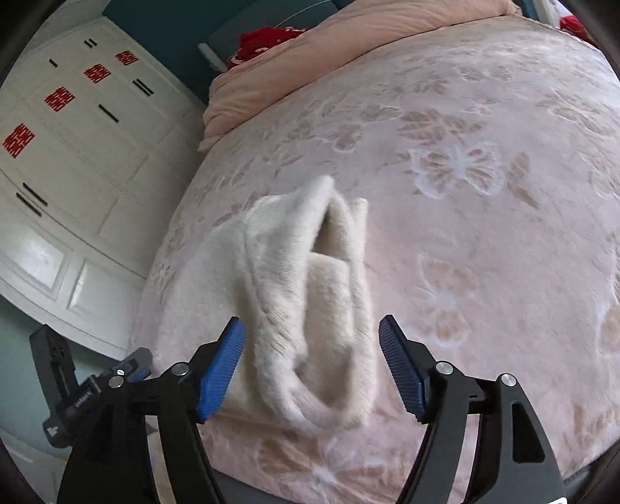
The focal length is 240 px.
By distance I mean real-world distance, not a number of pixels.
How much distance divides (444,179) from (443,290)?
123 millimetres

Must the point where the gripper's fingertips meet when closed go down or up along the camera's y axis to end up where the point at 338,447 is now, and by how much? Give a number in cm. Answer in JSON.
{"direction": "down", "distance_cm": 10.6}

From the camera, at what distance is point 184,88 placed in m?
1.466

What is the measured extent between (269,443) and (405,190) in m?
0.285

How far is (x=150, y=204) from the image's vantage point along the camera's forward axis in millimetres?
1151

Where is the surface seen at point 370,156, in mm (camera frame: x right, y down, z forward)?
(79, -141, 296)

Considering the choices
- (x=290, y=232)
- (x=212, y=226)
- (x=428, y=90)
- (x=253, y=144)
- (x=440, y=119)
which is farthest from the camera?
(x=253, y=144)

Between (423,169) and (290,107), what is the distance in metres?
0.558

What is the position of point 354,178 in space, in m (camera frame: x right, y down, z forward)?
(0.054, -0.104, 0.288)

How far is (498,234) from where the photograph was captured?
155mm

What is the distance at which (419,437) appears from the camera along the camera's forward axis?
11.9 cm

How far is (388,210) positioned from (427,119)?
0.177 m

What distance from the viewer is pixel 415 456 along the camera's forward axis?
113 millimetres

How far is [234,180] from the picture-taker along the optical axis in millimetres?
519

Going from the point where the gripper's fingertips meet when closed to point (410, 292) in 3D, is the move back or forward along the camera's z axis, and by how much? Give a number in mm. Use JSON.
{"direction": "forward", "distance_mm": 46}

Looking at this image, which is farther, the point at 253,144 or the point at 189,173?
the point at 189,173

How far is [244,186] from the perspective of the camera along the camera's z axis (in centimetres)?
46.4

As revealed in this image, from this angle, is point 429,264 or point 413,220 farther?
point 413,220

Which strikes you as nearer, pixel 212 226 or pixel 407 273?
pixel 407 273

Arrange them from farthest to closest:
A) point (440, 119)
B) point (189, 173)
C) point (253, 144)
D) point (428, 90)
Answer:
point (189, 173) → point (253, 144) → point (428, 90) → point (440, 119)

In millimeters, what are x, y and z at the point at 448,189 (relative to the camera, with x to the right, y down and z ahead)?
(136, -71, 204)

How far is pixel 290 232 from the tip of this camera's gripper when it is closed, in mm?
65

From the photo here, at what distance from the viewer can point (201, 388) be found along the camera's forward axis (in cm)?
6.6

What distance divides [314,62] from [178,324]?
2.918ft

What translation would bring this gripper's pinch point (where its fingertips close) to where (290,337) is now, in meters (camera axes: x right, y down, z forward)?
(-0.013, 0.006, 0.001)

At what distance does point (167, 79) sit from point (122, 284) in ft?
5.607

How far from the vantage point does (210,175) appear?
0.665 m
